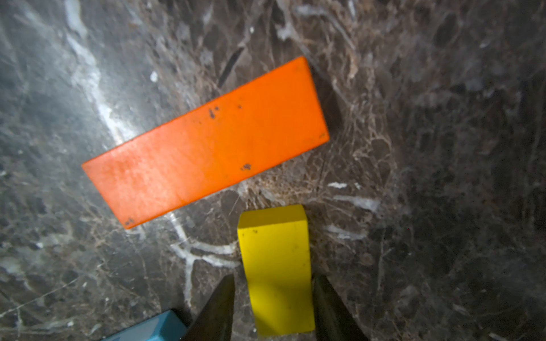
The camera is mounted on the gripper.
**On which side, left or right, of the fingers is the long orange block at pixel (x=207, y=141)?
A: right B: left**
B: left

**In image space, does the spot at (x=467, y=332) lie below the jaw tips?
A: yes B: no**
A: yes

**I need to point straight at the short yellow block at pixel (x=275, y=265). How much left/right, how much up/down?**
Right by 2 mm / up by 17 mm.

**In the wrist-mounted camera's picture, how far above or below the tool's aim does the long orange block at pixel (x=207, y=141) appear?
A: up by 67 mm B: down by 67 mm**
A: up by 67 mm

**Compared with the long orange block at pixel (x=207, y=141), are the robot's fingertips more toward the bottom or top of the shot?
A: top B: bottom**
B: bottom

